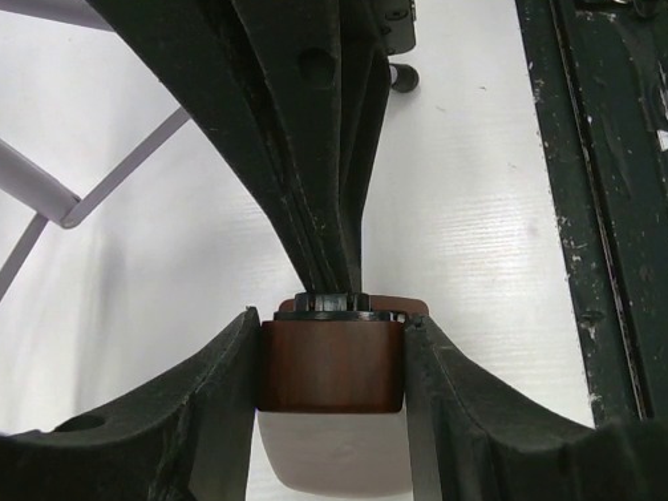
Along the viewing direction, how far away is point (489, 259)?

About 34.3 cm

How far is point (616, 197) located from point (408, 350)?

About 28.9 cm

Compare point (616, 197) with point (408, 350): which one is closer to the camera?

Point (408, 350)

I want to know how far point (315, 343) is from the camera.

About 13.5 cm

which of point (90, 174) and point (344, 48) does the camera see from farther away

Point (90, 174)

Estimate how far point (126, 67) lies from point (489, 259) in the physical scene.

About 31.2 cm

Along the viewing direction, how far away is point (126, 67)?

About 41.4 cm

